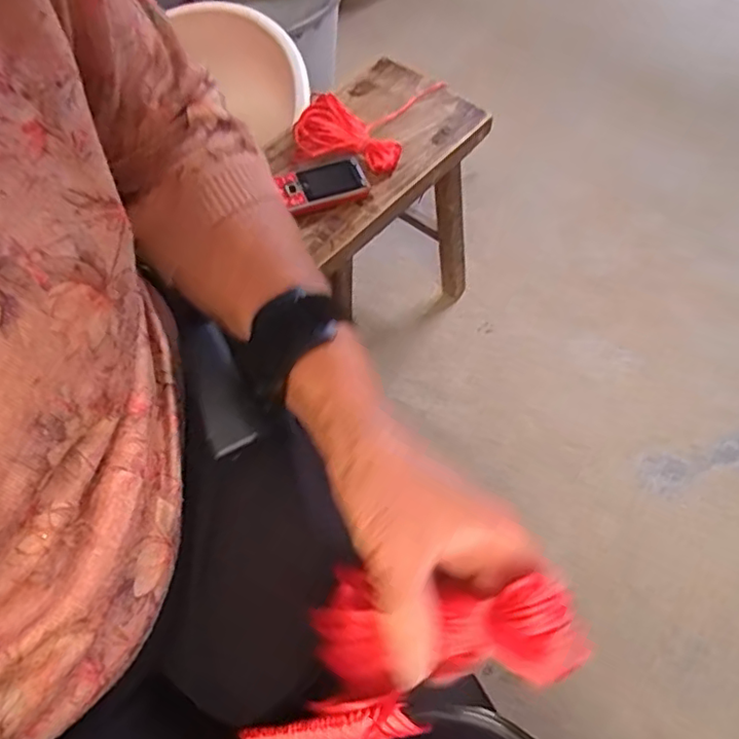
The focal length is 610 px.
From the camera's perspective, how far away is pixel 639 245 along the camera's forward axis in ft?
3.77

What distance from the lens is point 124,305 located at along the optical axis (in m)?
0.25

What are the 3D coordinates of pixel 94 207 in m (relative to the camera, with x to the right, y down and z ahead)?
(-0.103, -0.060, 0.227)

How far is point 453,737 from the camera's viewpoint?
0.33 metres

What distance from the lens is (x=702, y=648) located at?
2.541 ft

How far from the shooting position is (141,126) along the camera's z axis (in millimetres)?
319

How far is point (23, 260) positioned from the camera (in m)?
0.20

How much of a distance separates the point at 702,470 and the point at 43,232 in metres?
0.94

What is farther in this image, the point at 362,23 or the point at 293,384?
the point at 362,23

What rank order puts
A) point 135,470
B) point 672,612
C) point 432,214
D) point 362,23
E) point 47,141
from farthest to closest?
point 362,23
point 432,214
point 672,612
point 135,470
point 47,141

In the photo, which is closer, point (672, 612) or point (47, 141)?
point (47, 141)

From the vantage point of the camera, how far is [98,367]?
235 mm

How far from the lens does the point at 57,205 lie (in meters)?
0.22

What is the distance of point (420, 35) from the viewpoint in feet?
5.69

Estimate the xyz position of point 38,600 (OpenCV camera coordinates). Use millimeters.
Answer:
(-136, 95, 237)

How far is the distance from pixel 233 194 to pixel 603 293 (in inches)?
35.32

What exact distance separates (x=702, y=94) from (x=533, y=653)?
1.72 m

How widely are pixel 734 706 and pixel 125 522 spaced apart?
0.81 metres

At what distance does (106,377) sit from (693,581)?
2.765ft

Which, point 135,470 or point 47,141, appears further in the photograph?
point 135,470

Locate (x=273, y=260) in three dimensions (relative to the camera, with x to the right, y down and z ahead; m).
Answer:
(-0.052, -0.058, 0.330)

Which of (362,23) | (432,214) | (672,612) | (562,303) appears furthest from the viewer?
(362,23)

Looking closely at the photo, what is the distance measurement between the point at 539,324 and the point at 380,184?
43.2 cm
